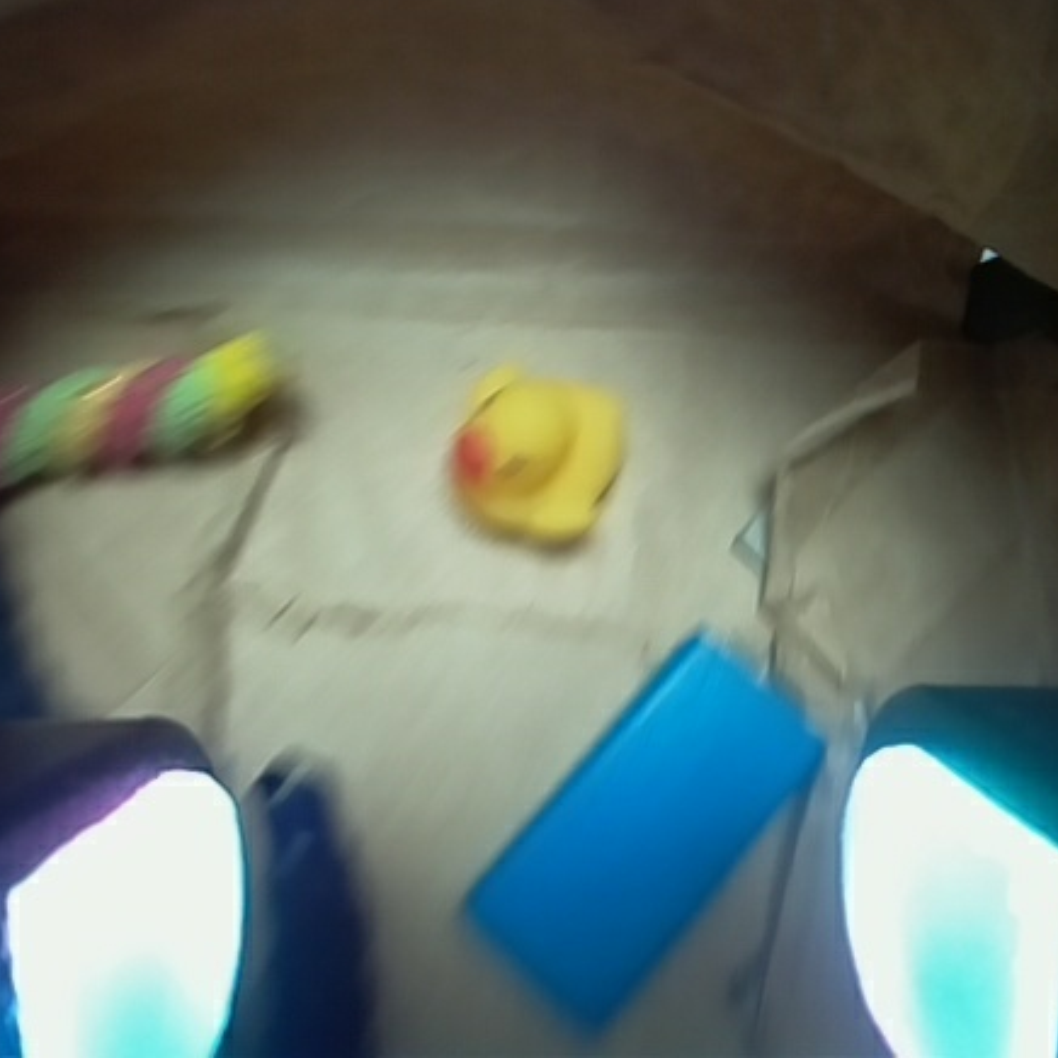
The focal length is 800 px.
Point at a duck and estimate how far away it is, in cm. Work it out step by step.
Position in the image: (539, 440)
Edges: (515, 538), (557, 381)
Size in the image = sqrt((557 - 515)**2 + (538 - 381)**2) = 163 px
Physical size ~ 3.0 cm
Distance from the camera = focal length * physical size / size in the image = 800 * 3.0 / 163 = 14.7 cm
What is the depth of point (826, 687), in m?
0.15
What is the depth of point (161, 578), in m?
0.15
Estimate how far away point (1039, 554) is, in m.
0.15
